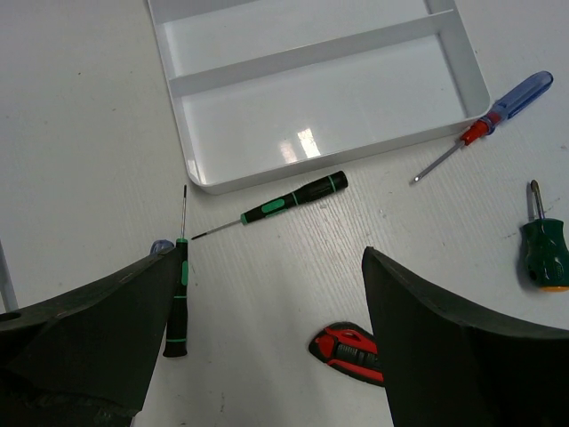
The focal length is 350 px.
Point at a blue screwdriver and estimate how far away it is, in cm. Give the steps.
Position in the image: (536, 84)
Endpoints: (411, 180), (550, 74)
Size in pixels = √((550 − 411)² + (180 − 74)²) = 175 px
Real size ≈ 16.3 cm
Distance from the camera = focal length × real size ÷ size in pixels = 350 × 16.3 ÷ 175 = 32.6 cm
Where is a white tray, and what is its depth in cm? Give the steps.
Position in the image: (287, 88)
Endpoints: (172, 99), (465, 31)
Size in pixels = √((465 − 172)² + (99 − 31)²) = 301 px
Real size ≈ 27.3 cm
Distance from the camera = focal length × real size ÷ size in pixels = 350 × 27.3 ÷ 301 = 31.7 cm
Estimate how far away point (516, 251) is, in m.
0.311
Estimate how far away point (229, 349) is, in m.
0.299
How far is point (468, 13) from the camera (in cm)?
34.4
